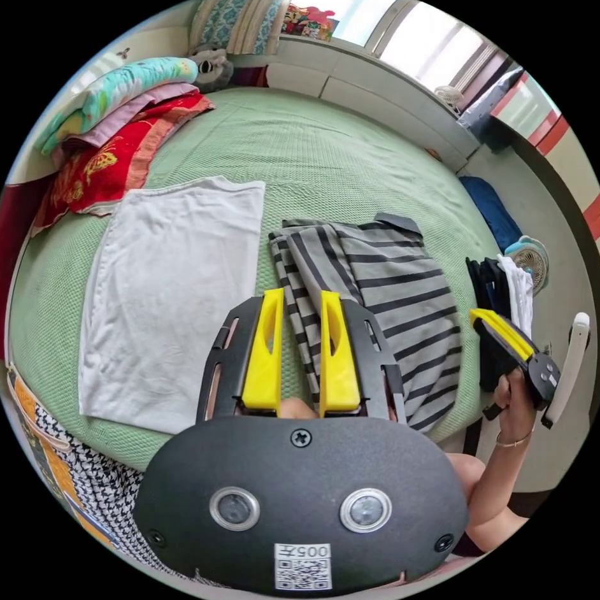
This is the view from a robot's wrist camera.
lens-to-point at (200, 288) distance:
22.3 centimeters
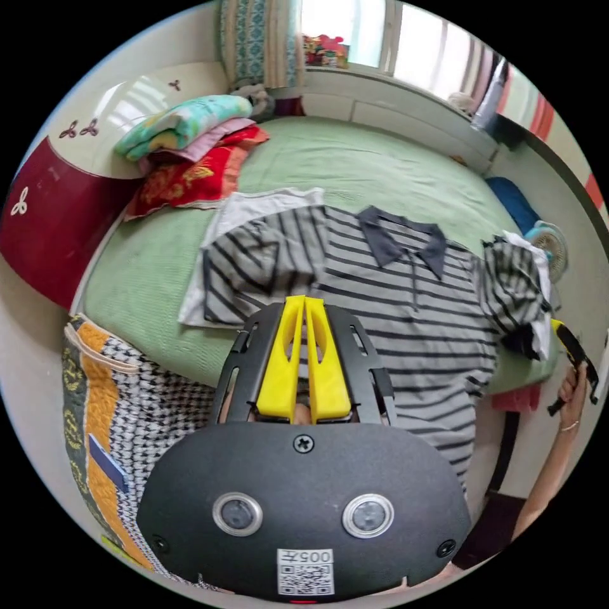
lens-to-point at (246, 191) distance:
50.0 centimeters
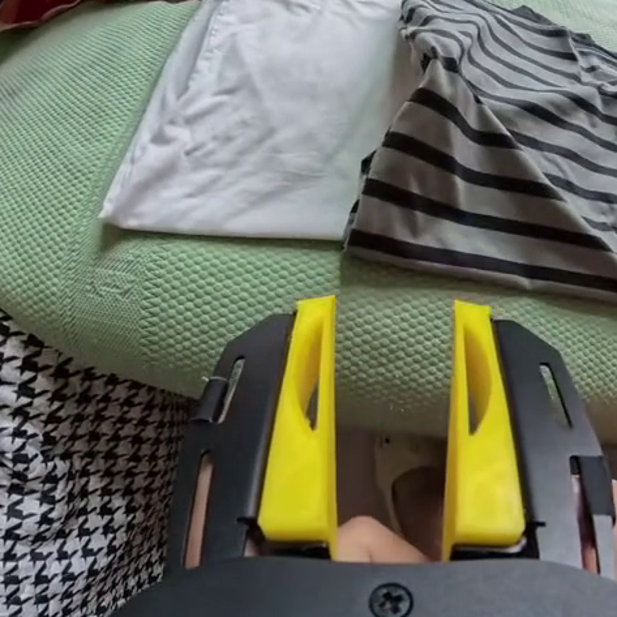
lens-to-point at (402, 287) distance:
28.9 centimeters
